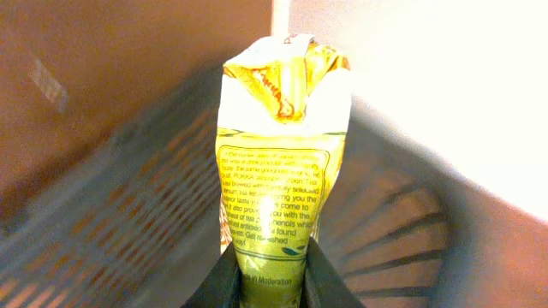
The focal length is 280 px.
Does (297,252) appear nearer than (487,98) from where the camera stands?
Yes

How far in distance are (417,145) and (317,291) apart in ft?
2.074

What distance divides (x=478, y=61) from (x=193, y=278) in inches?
21.80

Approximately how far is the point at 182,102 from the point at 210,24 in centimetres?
21.7

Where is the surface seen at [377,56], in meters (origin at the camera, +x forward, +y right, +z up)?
(0.525, 0.194, 0.186)

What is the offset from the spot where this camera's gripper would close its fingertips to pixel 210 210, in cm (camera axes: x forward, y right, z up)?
(35.4, -10.4, -5.6)

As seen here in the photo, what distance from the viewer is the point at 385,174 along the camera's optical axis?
0.299 meters

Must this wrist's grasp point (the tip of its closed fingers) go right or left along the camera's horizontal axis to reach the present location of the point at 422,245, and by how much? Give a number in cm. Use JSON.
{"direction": "right", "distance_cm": 14.5}

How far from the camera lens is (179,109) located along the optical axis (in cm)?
27.8

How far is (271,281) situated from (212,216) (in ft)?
1.336

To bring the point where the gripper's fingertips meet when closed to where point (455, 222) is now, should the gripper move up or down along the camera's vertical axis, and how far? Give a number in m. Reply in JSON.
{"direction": "down", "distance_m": 0.025}

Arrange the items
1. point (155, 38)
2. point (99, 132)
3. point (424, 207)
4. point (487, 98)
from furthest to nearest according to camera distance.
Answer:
1. point (487, 98)
2. point (155, 38)
3. point (99, 132)
4. point (424, 207)

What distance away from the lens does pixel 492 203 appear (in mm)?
553

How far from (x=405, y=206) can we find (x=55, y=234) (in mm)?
325

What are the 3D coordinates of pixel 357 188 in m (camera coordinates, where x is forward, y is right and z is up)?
(0.341, 0.101, -0.041)

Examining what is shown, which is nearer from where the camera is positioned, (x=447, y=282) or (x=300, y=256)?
(x=300, y=256)

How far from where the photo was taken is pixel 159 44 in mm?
368

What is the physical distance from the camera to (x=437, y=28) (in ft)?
1.429

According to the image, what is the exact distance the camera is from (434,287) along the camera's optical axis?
0.235 meters

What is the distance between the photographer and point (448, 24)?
1.387 ft

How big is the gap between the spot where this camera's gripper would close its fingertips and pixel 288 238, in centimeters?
2.4

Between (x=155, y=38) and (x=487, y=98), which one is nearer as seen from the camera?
(x=155, y=38)

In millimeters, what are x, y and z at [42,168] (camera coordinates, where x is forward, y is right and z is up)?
(299, -253, -14)

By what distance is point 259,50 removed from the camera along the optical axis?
0.081 meters

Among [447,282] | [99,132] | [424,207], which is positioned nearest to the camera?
[447,282]

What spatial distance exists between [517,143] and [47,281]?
2.267 ft

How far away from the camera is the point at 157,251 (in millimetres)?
375
